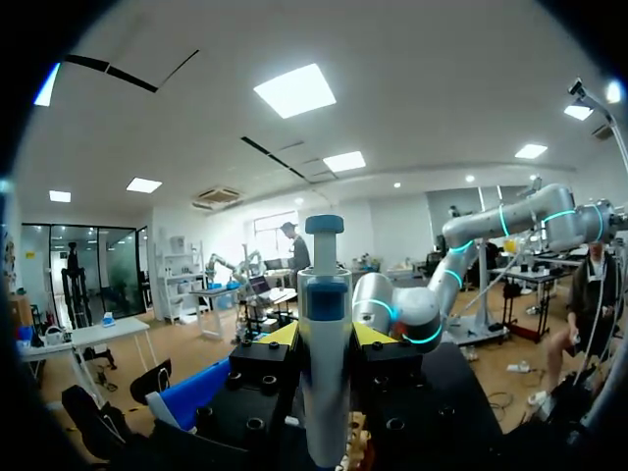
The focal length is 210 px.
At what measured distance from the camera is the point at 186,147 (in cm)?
196.2

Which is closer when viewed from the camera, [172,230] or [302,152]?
[302,152]

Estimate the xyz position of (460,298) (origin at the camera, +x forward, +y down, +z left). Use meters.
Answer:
(3.413, 1.062, -2.722)

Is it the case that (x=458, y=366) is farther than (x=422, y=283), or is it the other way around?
(x=422, y=283)

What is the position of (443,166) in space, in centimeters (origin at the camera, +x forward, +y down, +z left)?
(338.5, -154.9, -232.5)

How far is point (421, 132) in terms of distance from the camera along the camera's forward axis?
2335mm

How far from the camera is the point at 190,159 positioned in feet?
7.39

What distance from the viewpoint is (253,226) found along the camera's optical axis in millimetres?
6412

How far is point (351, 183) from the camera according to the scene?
4.16m

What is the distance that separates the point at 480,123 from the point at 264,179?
3655 millimetres

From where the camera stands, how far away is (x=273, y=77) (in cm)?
127.9

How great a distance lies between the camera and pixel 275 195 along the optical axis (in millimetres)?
4389

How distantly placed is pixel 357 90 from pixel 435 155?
2175mm

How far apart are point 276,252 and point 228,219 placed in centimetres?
179.4

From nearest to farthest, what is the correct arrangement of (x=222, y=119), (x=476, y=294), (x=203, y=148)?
(x=222, y=119) → (x=203, y=148) → (x=476, y=294)

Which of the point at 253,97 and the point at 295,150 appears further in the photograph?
the point at 295,150

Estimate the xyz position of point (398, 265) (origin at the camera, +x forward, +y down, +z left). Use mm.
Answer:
(3914, 392, -1474)

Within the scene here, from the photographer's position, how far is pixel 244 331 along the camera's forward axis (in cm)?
276.6

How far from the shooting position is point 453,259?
0.58 meters

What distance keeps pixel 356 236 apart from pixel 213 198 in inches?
142.40

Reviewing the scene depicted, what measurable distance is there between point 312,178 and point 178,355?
3.78 meters

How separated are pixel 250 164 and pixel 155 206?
280.6 centimetres

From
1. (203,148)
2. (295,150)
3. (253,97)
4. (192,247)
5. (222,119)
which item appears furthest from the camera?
(192,247)
